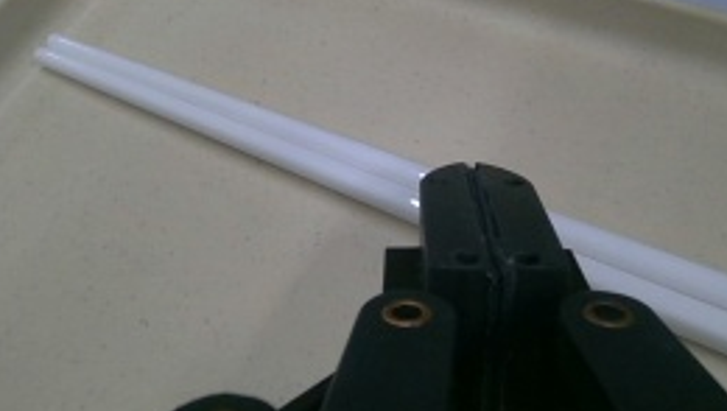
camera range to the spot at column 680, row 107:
0.12 m.
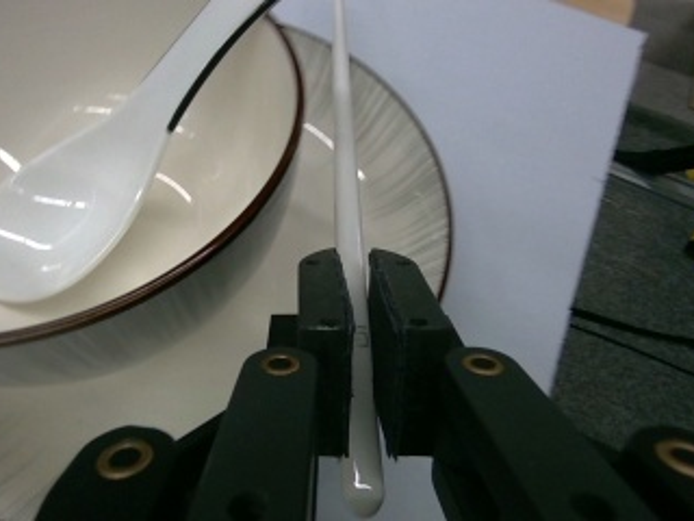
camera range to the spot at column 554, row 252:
0.18 m.
